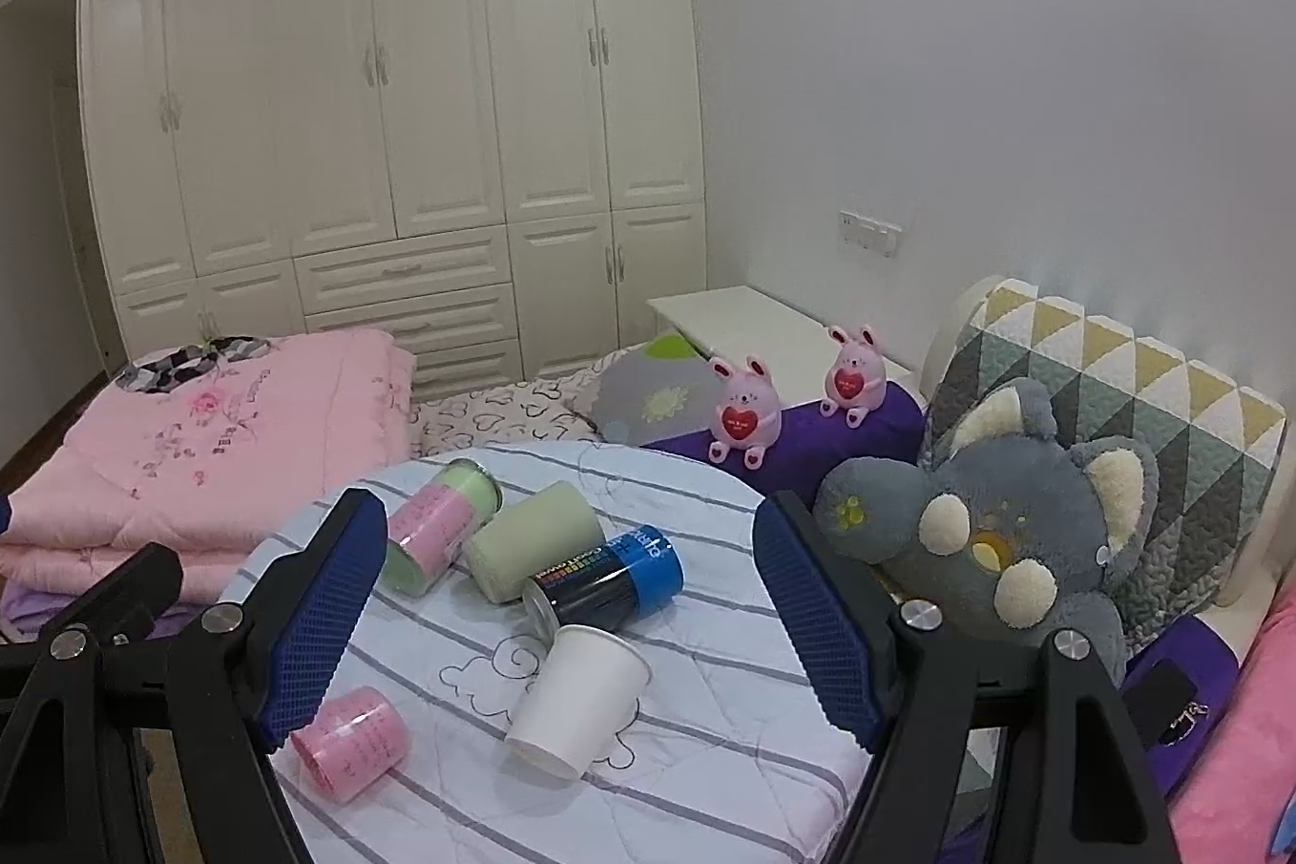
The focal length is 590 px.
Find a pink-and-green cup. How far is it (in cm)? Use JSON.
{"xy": [438, 523], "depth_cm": 48.2}
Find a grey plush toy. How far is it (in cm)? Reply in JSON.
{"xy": [997, 542], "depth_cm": 61.6}
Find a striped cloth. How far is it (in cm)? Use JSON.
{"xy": [673, 820], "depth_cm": 26.1}
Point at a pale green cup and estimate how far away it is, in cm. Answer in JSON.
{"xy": [533, 537], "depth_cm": 45.5}
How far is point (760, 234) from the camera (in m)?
1.89
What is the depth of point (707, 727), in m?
0.32
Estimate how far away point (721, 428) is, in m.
0.88
